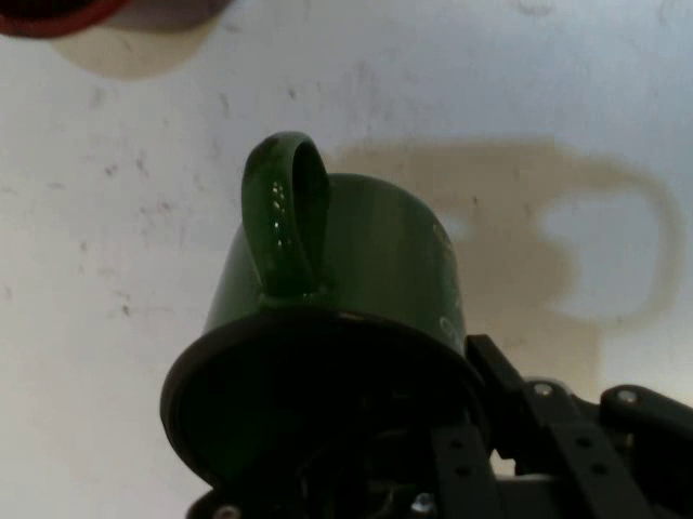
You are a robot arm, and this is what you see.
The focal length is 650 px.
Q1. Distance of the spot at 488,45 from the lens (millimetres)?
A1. 258 millimetres

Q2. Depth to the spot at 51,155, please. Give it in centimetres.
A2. 31 centimetres

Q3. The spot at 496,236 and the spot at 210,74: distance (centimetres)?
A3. 14 centimetres

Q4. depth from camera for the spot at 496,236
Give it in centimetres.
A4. 27 centimetres

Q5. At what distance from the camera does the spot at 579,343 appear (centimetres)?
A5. 28 centimetres

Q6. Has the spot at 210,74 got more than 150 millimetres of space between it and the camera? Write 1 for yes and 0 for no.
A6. 1

